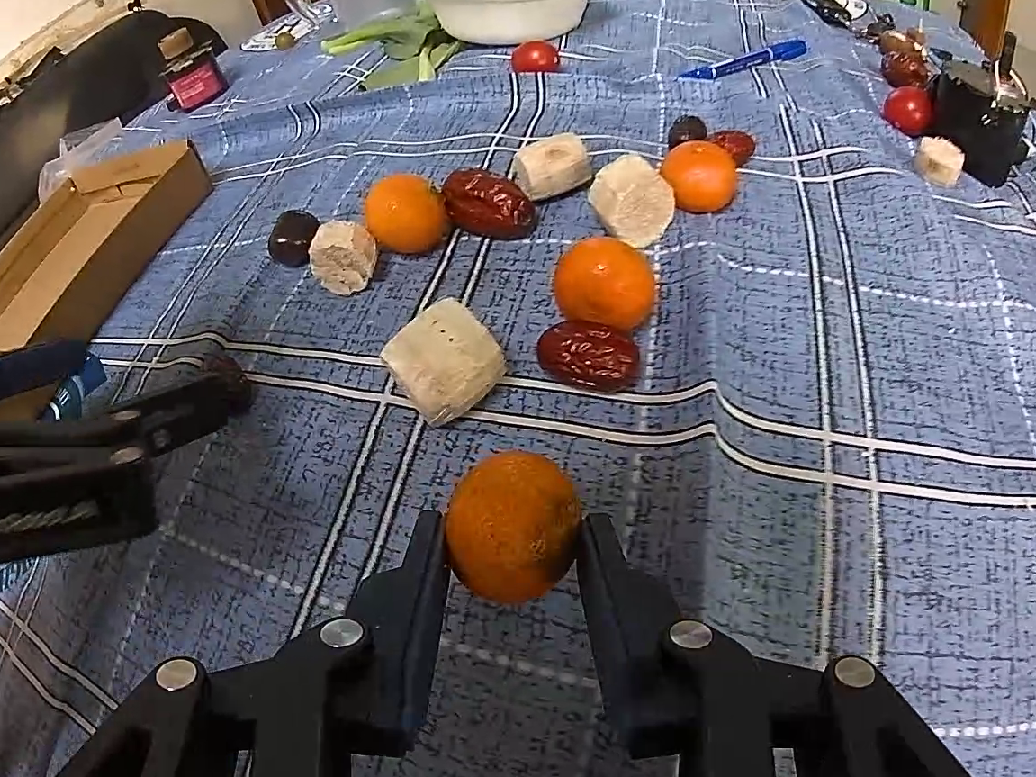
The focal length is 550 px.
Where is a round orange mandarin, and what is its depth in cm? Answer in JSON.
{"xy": [513, 527], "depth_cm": 10.5}
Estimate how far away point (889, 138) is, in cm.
23.1
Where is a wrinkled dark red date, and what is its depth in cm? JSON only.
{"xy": [589, 353], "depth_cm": 16.8}
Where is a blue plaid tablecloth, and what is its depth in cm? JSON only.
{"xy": [920, 338], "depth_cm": 16.1}
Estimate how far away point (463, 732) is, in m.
0.12
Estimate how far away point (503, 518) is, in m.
0.11
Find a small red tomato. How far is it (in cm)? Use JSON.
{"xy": [535, 56], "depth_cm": 30.7}
